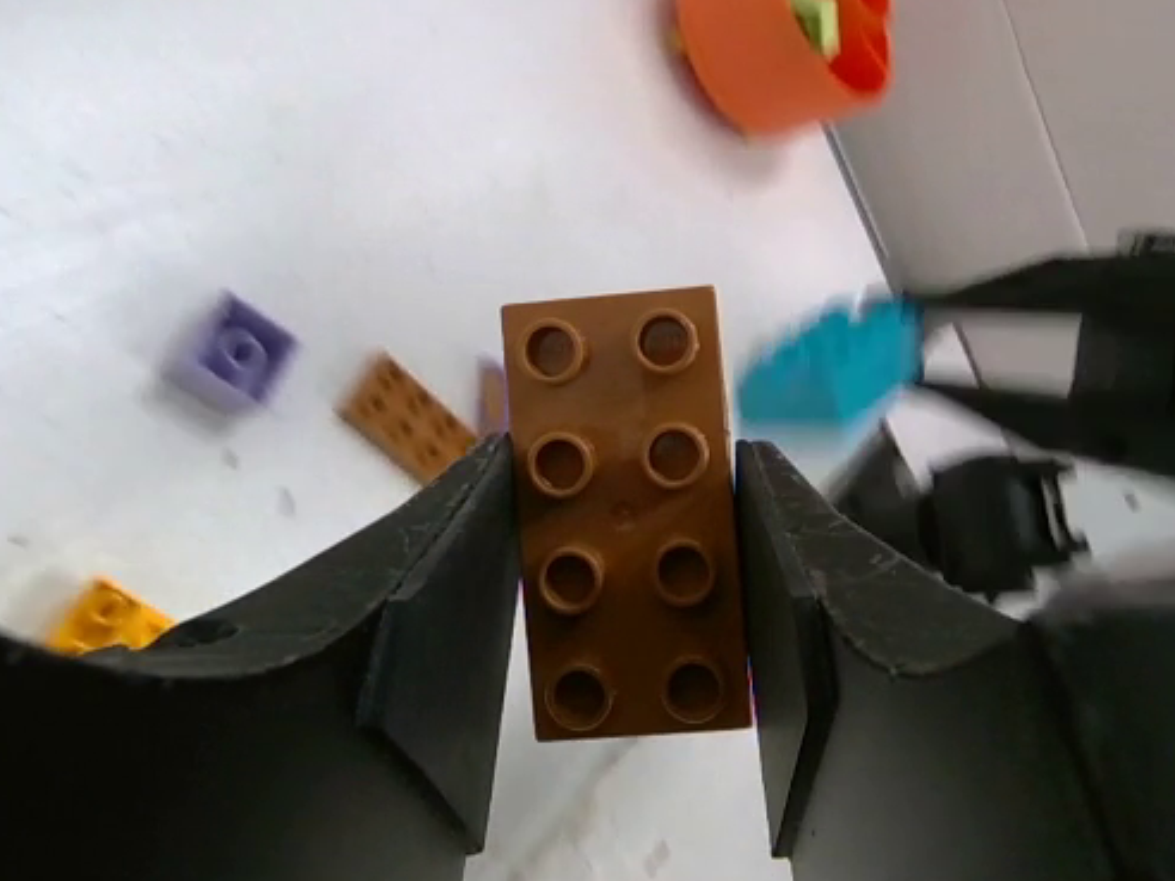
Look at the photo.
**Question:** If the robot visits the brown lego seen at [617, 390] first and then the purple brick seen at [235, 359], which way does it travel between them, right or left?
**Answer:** Left

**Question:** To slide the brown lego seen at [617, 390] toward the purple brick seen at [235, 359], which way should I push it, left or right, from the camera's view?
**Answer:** Left

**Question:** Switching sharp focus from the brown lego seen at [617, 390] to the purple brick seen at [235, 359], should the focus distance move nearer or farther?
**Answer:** Farther

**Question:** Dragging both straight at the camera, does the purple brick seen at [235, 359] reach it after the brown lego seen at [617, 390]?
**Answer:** Yes

